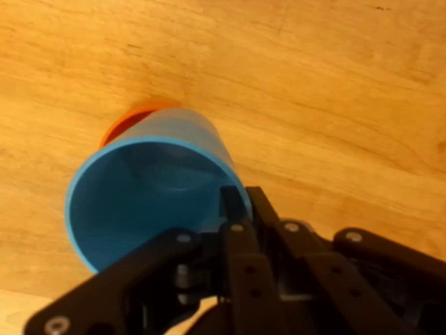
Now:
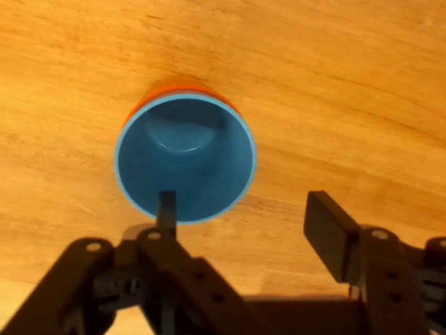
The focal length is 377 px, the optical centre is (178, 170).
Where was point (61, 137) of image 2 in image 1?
[47, 152]
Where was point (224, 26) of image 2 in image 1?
[196, 55]
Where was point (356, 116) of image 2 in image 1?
[316, 138]
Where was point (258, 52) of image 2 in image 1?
[227, 79]
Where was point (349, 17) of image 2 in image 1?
[307, 51]
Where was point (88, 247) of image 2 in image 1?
on the gripper
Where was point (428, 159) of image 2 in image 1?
[383, 178]
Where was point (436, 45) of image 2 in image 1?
[385, 77]
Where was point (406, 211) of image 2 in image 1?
[365, 226]
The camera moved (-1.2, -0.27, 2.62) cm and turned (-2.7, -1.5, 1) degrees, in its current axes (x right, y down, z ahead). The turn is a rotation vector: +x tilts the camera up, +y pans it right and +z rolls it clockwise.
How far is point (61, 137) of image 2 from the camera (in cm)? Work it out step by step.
In image 1: (47, 152)
Lens distortion: small
With the camera's turn undone = (47, 152) rotated by (2.7, 1.5, -1) degrees = (57, 137)
Shift in x = 57 - 61 = -4 px, too small to triangulate
Estimated depth ≈ 31.0 cm
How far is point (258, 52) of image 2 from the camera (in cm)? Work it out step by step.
In image 1: (227, 79)
Lens distortion: small
With the camera's turn undone = (227, 79) rotated by (2.7, 1.5, -1) degrees = (236, 59)
Shift in x = 236 - 258 = -22 px
Pixels from centre = 236 - 178 = 58 px
Depth = (focal length · move right - pixels from centre · move ahead) / shift = (377 · (-1.2) - 58 · 2.62) / (-22) = (-452.4 - 151.96) / (-22) = -604.36 / (-22) = 27.5 cm
